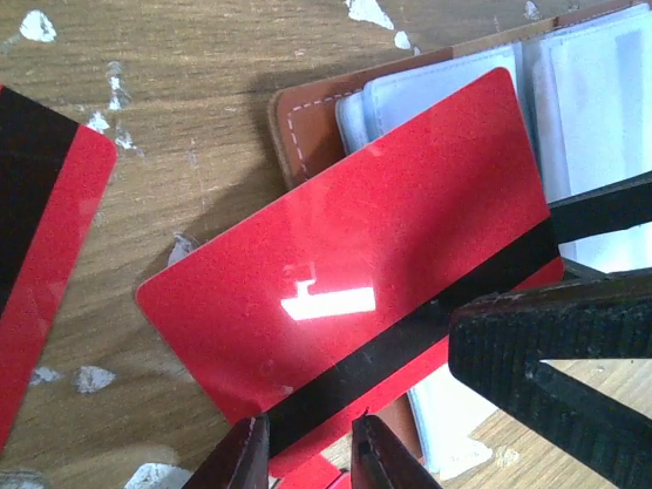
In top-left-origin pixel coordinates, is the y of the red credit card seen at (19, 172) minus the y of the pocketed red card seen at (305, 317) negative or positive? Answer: negative
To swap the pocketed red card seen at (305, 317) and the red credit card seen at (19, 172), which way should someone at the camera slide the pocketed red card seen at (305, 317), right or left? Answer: left
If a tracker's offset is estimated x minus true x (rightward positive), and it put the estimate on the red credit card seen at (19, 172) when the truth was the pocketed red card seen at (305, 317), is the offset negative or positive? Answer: negative
